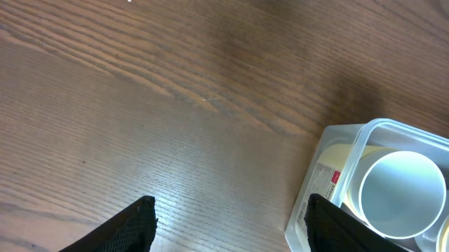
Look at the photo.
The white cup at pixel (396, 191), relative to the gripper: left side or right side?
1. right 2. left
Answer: 1
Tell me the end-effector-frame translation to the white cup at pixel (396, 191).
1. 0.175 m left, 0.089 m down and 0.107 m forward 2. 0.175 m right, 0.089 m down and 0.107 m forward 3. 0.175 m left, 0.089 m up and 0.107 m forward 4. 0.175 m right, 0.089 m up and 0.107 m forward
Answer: 2
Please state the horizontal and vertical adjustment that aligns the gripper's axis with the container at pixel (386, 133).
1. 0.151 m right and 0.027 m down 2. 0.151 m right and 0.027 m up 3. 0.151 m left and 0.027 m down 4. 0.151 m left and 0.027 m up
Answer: 1
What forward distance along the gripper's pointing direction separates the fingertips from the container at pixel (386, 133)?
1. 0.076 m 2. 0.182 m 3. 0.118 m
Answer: 3
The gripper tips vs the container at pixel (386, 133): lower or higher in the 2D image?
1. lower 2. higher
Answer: 1
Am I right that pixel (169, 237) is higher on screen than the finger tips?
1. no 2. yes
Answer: 1
